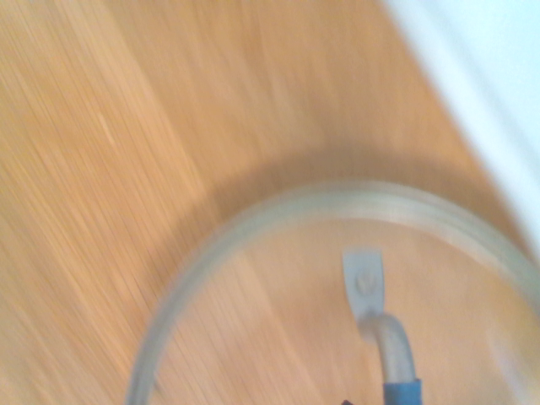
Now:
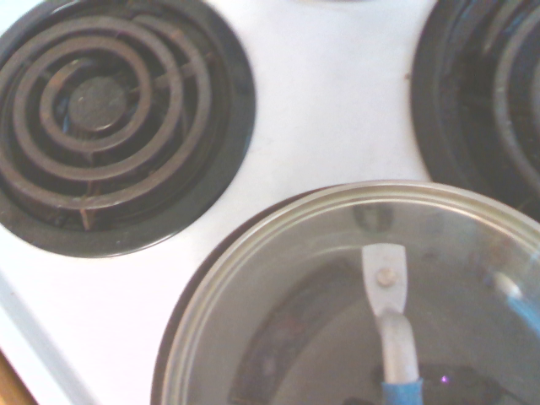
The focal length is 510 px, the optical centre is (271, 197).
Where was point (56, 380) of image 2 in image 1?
[494, 124]
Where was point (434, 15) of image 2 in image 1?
out of view
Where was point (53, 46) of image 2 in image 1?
out of view
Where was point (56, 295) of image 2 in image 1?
[490, 31]
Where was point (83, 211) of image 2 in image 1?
out of view
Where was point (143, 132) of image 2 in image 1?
out of view
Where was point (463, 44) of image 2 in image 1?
out of view
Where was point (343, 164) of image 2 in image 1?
out of view
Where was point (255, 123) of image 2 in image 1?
out of view
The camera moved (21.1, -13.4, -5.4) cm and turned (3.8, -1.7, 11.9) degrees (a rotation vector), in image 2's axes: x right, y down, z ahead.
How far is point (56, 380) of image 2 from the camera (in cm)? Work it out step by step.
In image 1: (494, 124)
Lens distortion: small
Without the rotation = (494, 124) rotated by (-3.8, 1.7, -11.9) degrees = (493, 111)
Shift in x = 493 - 56 = 437 px
Pixels from centre = 493 - 271 = 222 px
Depth = (focal length × move right - pixels from centre × move ahead) / shift = (510 × 21.1 - 222 × (-5.4)) / 437 = (10761 - (-1198.8)) / 437 = 11959.8 / 437 = 27.4 cm
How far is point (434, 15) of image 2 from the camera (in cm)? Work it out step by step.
In image 1: out of view, so can't triangulate
Depth ≈ 30.8 cm
